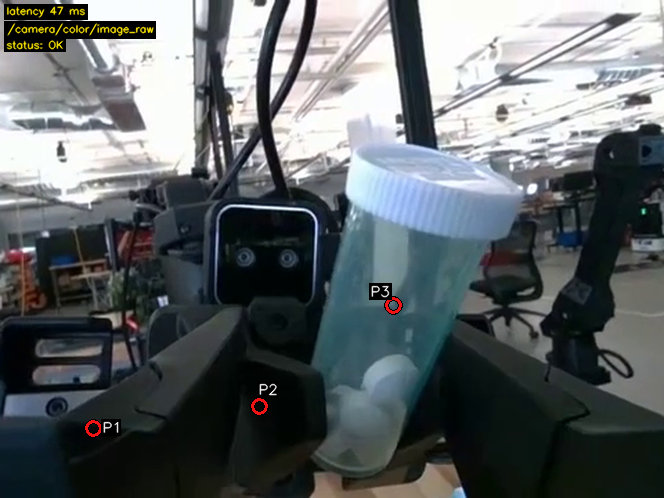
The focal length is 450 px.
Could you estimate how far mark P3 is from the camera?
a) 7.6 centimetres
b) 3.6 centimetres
a
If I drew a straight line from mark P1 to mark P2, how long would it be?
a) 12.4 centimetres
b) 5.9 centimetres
b
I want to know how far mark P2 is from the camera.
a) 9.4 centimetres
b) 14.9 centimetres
a
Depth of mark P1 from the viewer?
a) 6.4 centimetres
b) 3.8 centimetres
b
